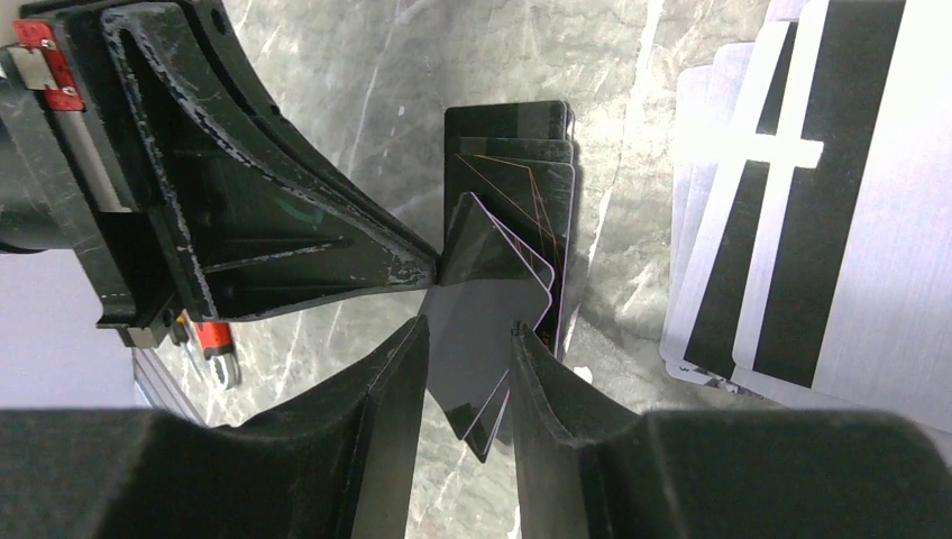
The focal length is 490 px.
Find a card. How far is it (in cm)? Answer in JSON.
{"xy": [702, 326], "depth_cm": 13.0}
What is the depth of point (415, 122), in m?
0.20
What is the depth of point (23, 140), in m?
0.12
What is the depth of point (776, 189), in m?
0.11
